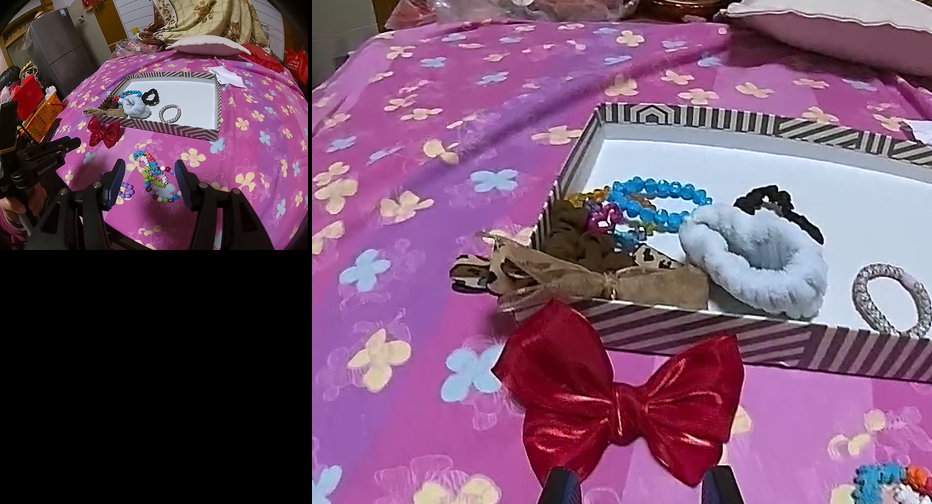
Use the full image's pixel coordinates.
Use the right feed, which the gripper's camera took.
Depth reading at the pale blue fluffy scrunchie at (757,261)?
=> approximately 26.0 centimeters
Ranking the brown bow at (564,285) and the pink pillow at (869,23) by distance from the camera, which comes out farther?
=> the pink pillow
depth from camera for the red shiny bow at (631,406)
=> approximately 20.7 centimeters
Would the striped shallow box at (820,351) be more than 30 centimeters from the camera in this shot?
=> no
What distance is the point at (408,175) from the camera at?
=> approximately 39.0 centimeters
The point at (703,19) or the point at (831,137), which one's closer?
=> the point at (831,137)
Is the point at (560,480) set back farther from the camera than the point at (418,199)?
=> no
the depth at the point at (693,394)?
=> approximately 20.9 centimeters
